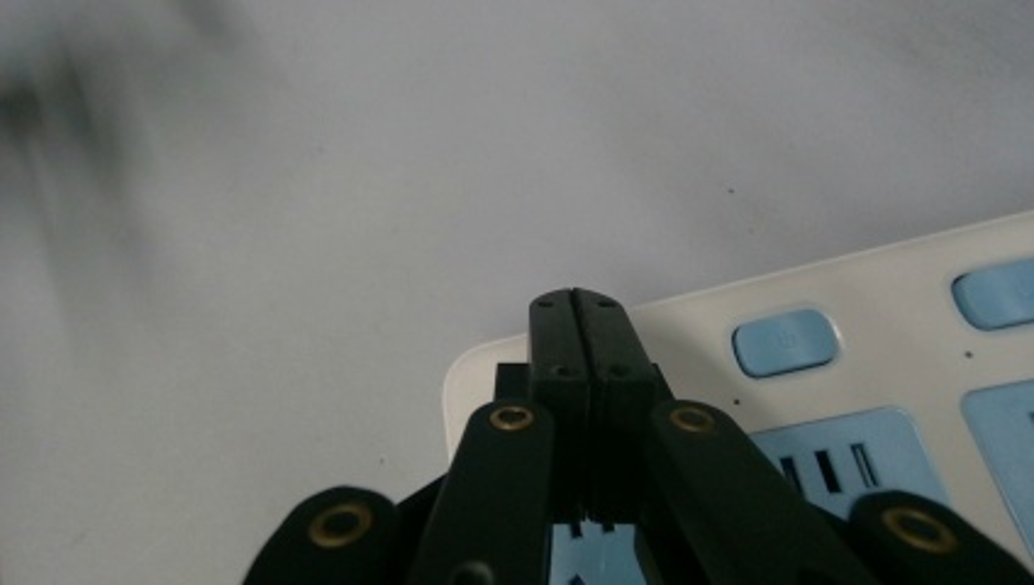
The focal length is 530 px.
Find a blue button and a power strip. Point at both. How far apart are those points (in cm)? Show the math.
Blue button: at (784, 342), depth ≈ 10.6 cm
Power strip: at (918, 359), depth ≈ 9.9 cm
Difference in the image plane ≈ 2.2 cm
Depth difference = 10.6 - 9.9 = 0.7 cm
Straight-line distance = √(difference in the image plane² + depth difference²) = √(2.2² + 0.7²) = 2.3 cm
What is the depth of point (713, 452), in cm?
6.3
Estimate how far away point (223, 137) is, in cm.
21.4
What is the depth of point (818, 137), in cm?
14.7
